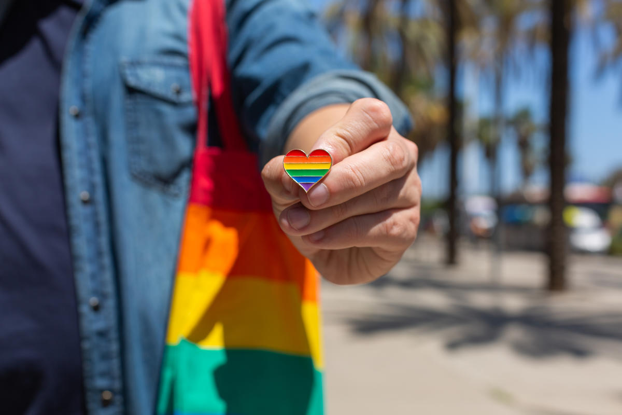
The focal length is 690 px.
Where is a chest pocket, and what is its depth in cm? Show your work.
Position in the image: (159, 122)
Opposite edges: (154, 59), (165, 192)
Apparent size = √((165 − 154)² + (192 − 59)²) = 133 px
Physical size ≈ 14.5 cm
Distance from the camera = focal length × physical size ÷ apparent size = 690 × 14.5 ÷ 133 = 75.2 cm
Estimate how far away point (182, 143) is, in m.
0.751
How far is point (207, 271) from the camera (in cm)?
70.8
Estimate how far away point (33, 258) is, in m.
0.731
